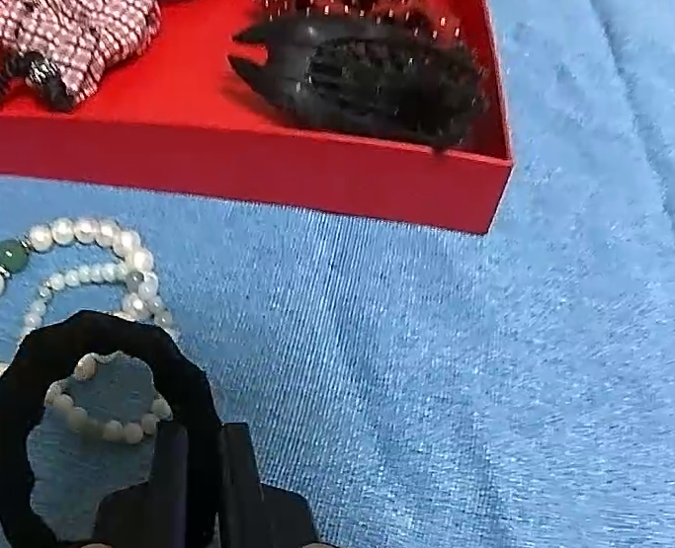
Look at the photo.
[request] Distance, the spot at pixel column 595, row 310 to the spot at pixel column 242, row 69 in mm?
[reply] roughly 160 millimetres
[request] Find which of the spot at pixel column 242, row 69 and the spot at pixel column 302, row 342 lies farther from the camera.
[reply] the spot at pixel column 242, row 69
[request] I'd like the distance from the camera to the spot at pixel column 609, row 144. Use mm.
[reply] roughly 250 millimetres
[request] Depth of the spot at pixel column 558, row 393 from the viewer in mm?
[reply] roughly 181 millimetres
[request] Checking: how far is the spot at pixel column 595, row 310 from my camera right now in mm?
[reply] roughly 200 millimetres
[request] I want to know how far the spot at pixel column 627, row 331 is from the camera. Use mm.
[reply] roughly 196 millimetres
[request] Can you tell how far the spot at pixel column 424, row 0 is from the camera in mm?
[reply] roughly 256 millimetres
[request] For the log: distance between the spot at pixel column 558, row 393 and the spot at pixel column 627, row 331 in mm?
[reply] roughly 39 millimetres
